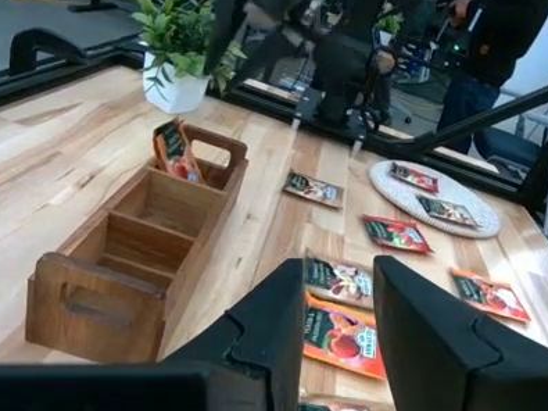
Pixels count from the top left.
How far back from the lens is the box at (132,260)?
about 33.9 centimeters
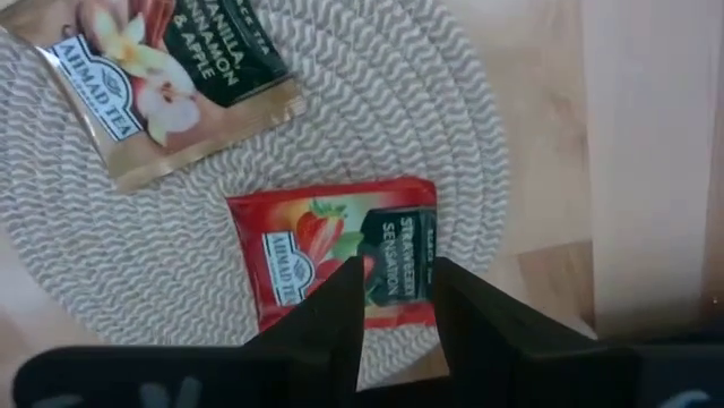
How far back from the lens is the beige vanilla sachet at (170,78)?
about 12.3 centimeters
